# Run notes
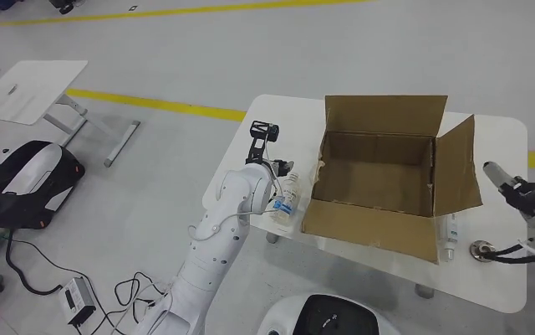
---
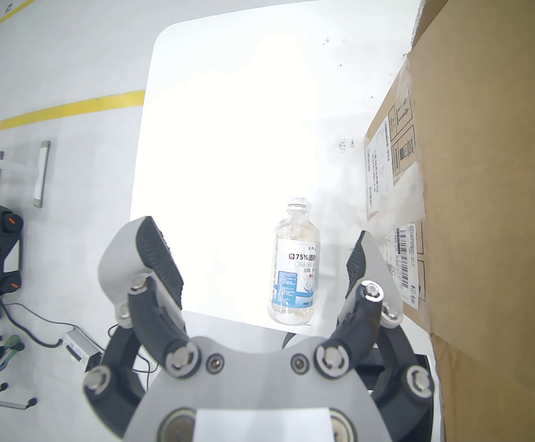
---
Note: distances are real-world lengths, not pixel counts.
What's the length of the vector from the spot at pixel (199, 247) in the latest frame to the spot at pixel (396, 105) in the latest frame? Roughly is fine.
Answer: 0.35 m.
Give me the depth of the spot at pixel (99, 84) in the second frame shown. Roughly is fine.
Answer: 1.22 m.
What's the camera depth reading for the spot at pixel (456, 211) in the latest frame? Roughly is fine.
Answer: 0.13 m.
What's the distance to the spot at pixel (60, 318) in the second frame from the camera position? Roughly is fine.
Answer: 1.19 m.
